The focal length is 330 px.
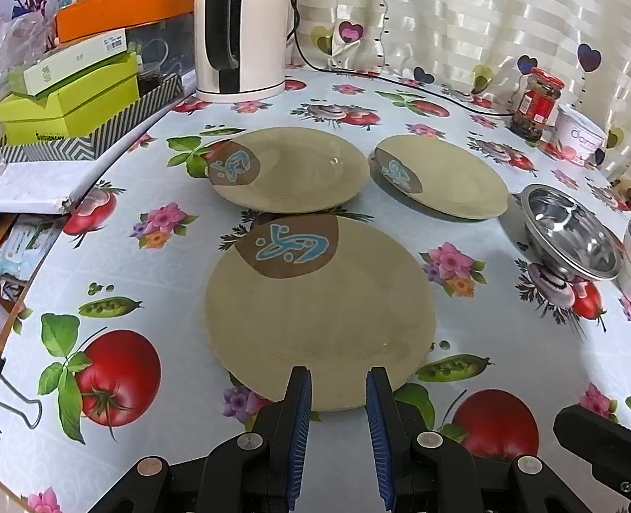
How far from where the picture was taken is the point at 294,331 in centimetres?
19.9

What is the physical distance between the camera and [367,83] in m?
0.551

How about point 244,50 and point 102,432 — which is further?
point 244,50

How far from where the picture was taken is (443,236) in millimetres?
274

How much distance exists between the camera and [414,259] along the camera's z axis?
23.3cm

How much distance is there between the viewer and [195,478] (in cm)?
6.5

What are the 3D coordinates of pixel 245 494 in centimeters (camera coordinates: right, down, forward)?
(-1.7, 5.2, 5.8)

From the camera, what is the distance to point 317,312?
209 mm

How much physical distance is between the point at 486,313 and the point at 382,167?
16.4 centimetres

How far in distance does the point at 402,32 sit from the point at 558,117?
1.083 feet

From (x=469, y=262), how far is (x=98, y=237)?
0.323m

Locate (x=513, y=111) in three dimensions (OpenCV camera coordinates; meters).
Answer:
(0.419, -0.330, 0.576)

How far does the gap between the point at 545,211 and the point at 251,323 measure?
0.305 meters

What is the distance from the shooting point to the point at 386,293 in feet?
0.724

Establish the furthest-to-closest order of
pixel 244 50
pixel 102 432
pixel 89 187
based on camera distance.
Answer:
pixel 244 50
pixel 89 187
pixel 102 432

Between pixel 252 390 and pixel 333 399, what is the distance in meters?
0.044

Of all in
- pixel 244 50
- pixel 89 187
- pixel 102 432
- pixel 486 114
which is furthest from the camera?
pixel 486 114

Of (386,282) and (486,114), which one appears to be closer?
(386,282)

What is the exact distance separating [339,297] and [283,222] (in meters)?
0.073

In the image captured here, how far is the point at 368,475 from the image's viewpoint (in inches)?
5.75

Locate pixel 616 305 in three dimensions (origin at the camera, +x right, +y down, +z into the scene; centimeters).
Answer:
(31.6, 4.1, 23.7)

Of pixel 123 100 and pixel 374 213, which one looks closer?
pixel 374 213

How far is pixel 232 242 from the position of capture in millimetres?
252
